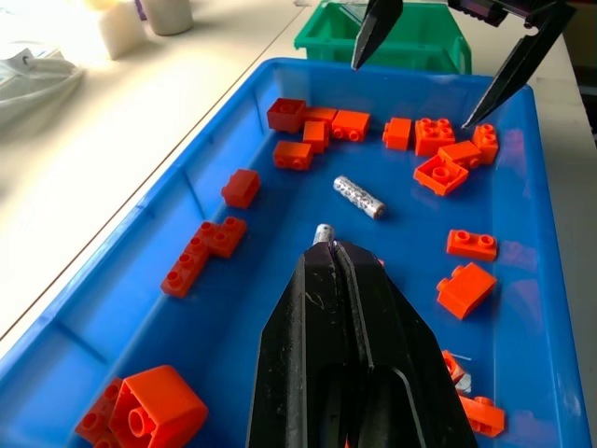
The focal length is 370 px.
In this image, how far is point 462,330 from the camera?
20.5 cm

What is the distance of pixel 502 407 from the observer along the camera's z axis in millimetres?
167

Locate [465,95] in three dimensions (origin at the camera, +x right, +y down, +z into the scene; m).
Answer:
(0.140, -0.107, 0.298)

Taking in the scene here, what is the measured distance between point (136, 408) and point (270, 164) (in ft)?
0.691

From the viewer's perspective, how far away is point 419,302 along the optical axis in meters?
0.219

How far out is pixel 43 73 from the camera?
427 millimetres

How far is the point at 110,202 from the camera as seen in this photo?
309 millimetres

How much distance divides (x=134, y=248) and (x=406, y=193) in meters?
0.195

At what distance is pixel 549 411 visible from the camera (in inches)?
5.19

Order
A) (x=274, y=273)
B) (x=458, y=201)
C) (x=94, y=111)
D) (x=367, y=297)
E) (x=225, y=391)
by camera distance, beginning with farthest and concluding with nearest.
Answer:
1. (x=94, y=111)
2. (x=458, y=201)
3. (x=274, y=273)
4. (x=225, y=391)
5. (x=367, y=297)

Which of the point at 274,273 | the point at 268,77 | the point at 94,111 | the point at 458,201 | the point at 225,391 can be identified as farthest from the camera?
the point at 94,111

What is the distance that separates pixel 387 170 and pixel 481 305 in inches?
5.21

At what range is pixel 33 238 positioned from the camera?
289 millimetres

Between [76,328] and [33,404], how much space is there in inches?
1.42

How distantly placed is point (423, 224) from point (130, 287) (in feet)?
0.642

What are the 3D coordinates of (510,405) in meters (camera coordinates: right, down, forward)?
(0.096, 0.080, 0.161)

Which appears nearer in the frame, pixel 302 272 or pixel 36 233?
pixel 302 272

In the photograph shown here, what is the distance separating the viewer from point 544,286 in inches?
6.43

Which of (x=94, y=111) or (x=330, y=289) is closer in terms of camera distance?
(x=330, y=289)

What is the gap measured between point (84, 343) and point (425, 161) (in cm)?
25.5

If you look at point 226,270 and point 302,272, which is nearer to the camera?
point 302,272

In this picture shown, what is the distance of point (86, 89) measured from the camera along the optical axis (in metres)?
0.456

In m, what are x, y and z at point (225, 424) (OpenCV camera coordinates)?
(-0.035, 0.100, 0.184)
